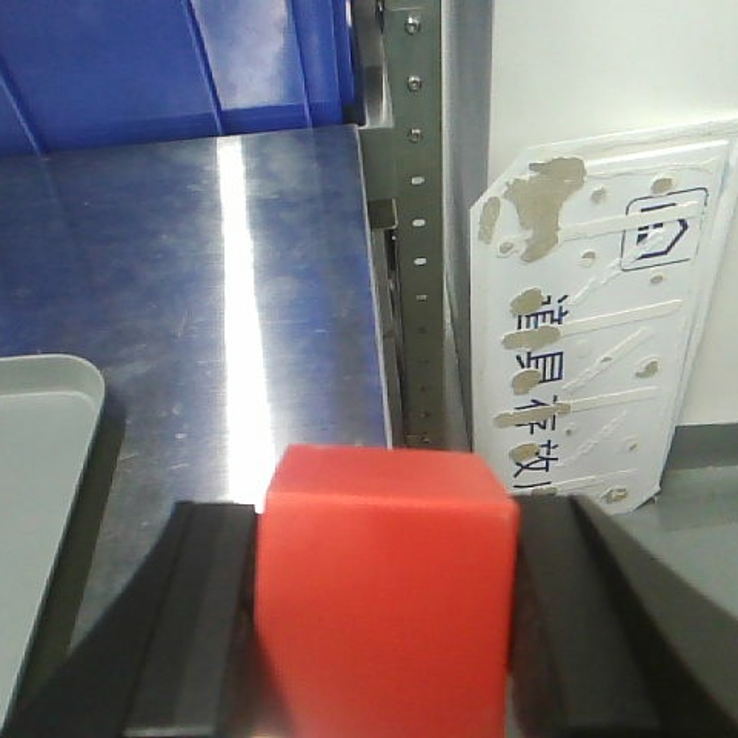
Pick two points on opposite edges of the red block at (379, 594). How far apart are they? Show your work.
True size ≈ 3.1 cm
Edges: (257, 590), (509, 599)
Size in the image = √((509 − 257)² + (599 − 590)²) = 252 px
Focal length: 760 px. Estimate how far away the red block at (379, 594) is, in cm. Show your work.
Depth = focal length × true size ÷ size in the image = 760 × 3.1 ÷ 252 = 9.3 cm
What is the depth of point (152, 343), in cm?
39.1
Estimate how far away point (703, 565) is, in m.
1.107
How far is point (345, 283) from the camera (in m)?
0.417
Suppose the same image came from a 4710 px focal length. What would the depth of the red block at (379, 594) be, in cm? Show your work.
Depth = focal length × true size ÷ size in the image = 4710 × 3.1 ÷ 252 = 57.9 cm
